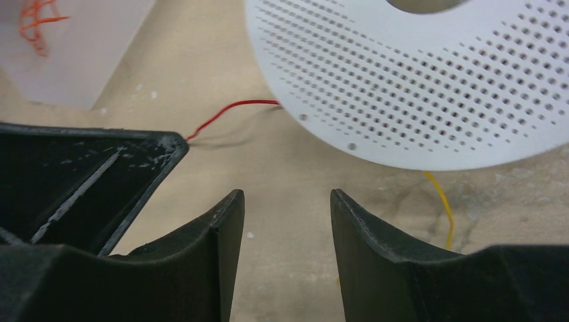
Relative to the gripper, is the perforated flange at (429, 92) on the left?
no

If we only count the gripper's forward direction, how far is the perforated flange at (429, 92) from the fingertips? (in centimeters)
around 2.7 centimeters

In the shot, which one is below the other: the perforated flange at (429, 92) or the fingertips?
the fingertips

